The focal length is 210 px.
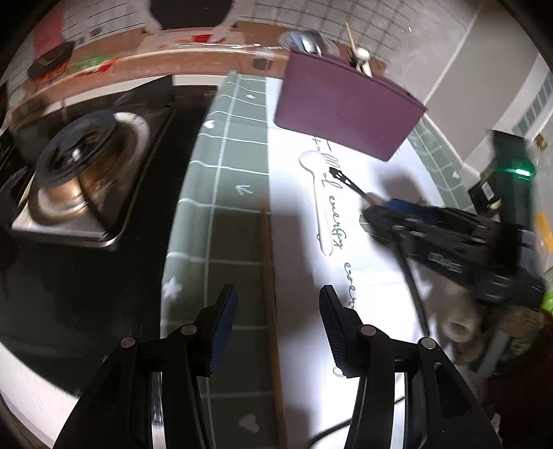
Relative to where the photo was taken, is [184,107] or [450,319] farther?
[184,107]

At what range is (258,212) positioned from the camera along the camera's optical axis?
0.180 metres

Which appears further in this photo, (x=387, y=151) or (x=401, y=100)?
(x=387, y=151)

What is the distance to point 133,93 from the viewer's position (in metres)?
0.158

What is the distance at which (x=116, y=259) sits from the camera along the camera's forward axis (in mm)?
128

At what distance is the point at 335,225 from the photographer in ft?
0.640

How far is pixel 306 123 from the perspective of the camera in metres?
0.240

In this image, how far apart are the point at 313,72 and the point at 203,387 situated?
0.297 m

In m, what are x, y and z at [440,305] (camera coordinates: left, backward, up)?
(-0.186, -0.179, -0.082)

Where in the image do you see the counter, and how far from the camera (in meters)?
(238, 242), 0.163 meters

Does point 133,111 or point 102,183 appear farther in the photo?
point 133,111

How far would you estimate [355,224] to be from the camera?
202 mm

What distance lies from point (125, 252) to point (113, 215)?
3.3 cm

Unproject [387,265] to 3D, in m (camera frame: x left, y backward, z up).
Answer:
(-0.108, -0.187, -0.032)

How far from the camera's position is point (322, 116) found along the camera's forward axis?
0.229 m

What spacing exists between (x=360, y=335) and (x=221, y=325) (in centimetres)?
5.8

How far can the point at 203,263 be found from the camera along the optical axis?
0.476 feet

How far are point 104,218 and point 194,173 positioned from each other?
0.092m
